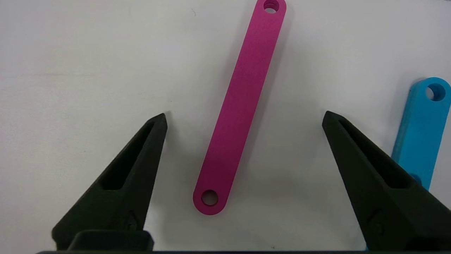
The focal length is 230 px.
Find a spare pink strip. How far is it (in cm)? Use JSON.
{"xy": [239, 109], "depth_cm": 12.5}
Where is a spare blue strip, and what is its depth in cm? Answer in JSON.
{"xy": [421, 130], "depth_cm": 12.0}
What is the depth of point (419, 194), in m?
0.076
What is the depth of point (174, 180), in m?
0.127
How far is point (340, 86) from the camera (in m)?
0.132
